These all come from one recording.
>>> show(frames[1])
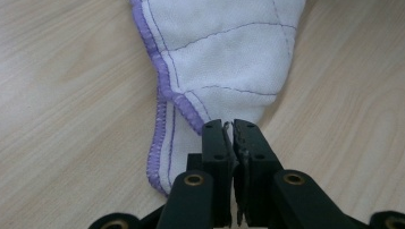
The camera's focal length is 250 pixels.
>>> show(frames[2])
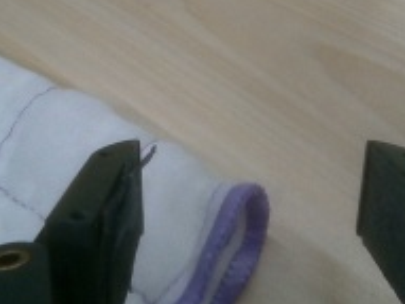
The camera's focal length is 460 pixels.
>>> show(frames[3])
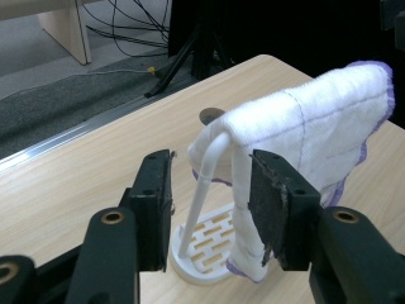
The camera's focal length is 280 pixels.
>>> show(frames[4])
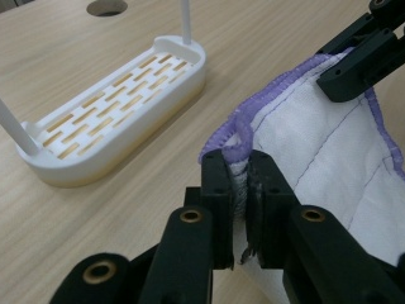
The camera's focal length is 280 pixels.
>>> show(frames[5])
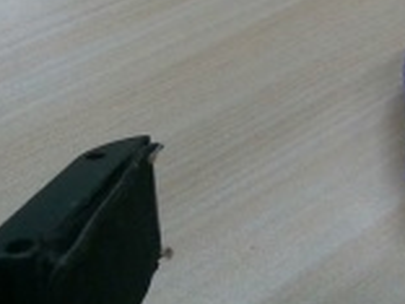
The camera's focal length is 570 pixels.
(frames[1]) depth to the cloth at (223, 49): 5.8 in
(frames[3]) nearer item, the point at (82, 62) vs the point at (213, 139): the point at (213, 139)
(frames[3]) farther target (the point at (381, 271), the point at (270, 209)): the point at (270, 209)
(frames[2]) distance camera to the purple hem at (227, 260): 5.2 in
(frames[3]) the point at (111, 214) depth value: 2.7 in
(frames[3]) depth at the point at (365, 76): 6.8 in
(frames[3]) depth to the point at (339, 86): 6.4 in
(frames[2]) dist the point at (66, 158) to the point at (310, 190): 3.1 in
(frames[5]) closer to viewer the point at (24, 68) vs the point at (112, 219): the point at (112, 219)
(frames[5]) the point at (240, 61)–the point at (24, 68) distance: 2.6 in
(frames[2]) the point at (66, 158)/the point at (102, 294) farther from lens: the point at (66, 158)
